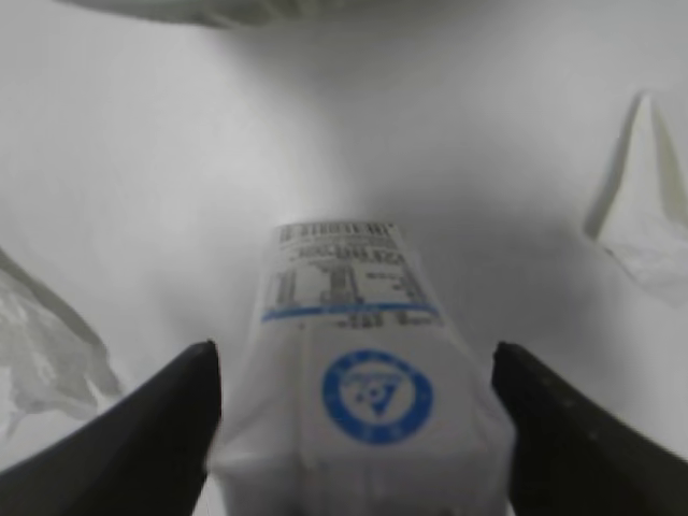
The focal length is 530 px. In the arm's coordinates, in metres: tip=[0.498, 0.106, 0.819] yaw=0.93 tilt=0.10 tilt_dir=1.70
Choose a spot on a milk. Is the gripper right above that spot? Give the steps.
Milk: at (360, 366)
Going straight down, the gripper lands at: (342, 290)
Error right in the picture ≈ -0.003 m
Error up in the picture ≈ 0.028 m (as if seen from straight overhead; perspective puts the point's pixel below the landing spot)
Picture right, in the arm's axes = (cos(yaw), sin(yaw)) = (cos(0.93), sin(0.93)) = (0.598, 0.802)
Picture up, in the arm's axes = (-sin(yaw), cos(yaw)) = (-0.802, 0.598)
Move = error right × picture right + error up × picture up = -0.003 × (0.598, 0.802) + 0.028 × (-0.802, 0.598) = (-0.024, 0.014) m
Target = tip + move = (0.498, 0.106) + (-0.024, 0.014) = (0.474, 0.120) m
Length of the move = √((-0.024)² + 0.014²) = 0.028 m
Lined up (within 0.02 m)? 0.028 ≥ 0.02, so no
